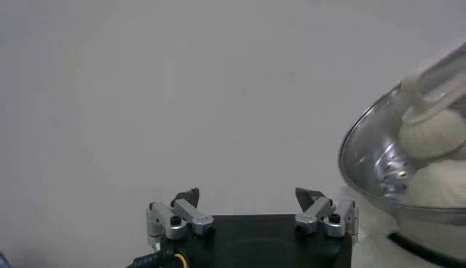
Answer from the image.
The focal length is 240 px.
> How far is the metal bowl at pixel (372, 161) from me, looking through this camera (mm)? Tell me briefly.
About 364 millimeters.
